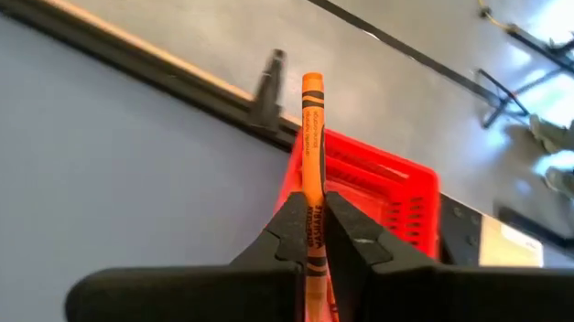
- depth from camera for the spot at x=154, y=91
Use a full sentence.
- The estimated depth of the spot at x=154, y=91 from the camera is 9.6 in.
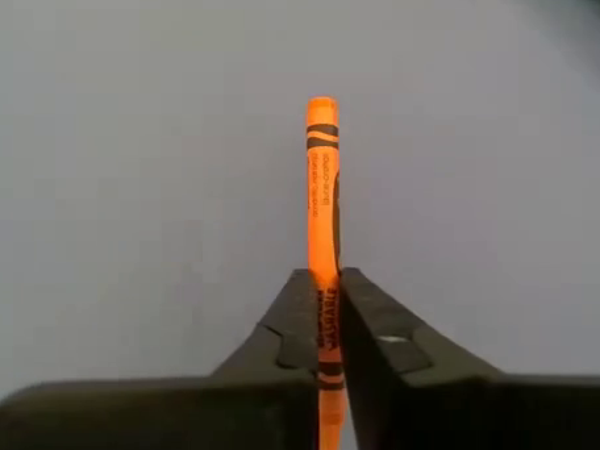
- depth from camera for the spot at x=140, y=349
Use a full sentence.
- The estimated depth of the spot at x=140, y=349 from the camera is 5.1 in.
